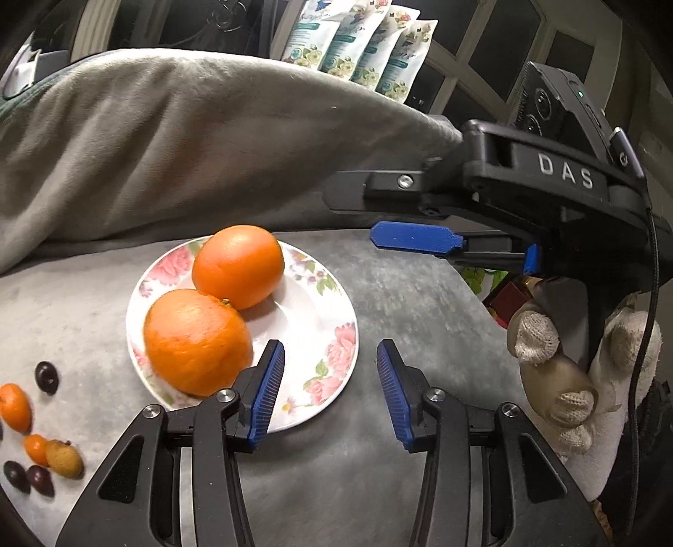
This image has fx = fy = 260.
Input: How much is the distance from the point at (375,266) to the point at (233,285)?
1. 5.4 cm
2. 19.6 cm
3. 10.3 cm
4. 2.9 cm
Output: 2
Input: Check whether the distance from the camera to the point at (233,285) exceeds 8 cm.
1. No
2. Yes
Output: 2
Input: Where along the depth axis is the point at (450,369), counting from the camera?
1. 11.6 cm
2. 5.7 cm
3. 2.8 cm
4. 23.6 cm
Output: 4
